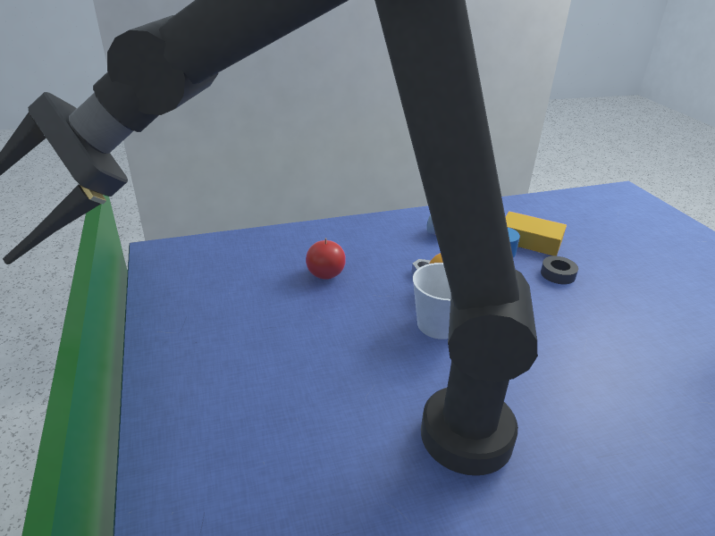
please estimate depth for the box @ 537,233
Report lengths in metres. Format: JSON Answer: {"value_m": 0.951}
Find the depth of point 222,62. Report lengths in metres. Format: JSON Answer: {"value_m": 0.495}
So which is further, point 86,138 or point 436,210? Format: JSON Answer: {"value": "point 86,138"}
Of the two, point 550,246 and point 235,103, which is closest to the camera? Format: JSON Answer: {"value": "point 550,246"}
